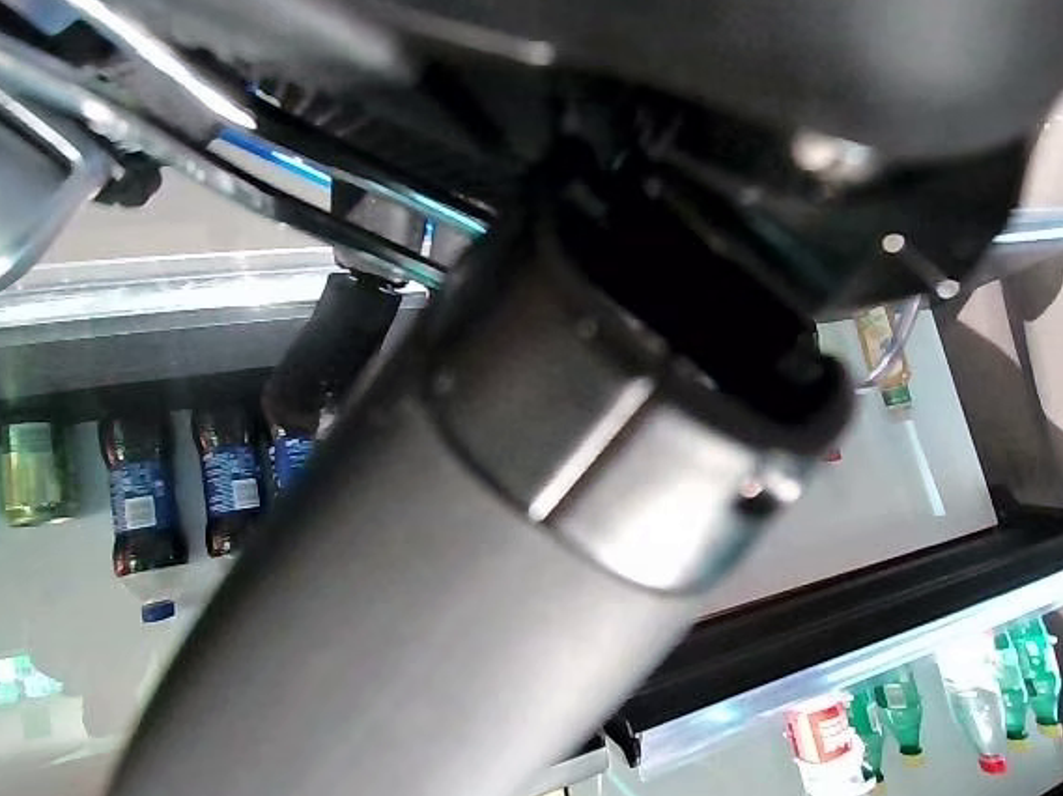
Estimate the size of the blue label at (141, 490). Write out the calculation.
Physical size ≈ 7.0 cm
Edges: (139, 461), (144, 528)
Size in pixels = √((144 - 139)² + (528 - 461)²) = 67 px
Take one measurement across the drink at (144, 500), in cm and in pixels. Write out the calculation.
Physical size ≈ 21.6 cm
Edges: (135, 418), (157, 619)
Size in pixels = √((157 - 135)² + (619 - 418)²) = 202 px
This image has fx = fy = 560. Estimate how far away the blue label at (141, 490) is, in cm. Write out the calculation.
Depth = focal length · physical size / size in pixels = 560 · 7.0 / 67 = 58.5 cm
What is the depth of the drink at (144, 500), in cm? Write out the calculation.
Depth = focal length · physical size / size in pixels = 560 · 21.6 / 202 = 59.9 cm
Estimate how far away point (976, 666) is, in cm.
66.2
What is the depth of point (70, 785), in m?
0.55
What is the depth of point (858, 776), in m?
0.54
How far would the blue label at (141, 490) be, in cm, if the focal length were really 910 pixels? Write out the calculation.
Depth = focal length · physical size / size in pixels = 910 · 7.0 / 67 = 95.1 cm
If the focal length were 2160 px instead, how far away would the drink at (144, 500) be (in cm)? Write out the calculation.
Depth = focal length · physical size / size in pixels = 2160 · 21.6 / 202 = 231.0 cm
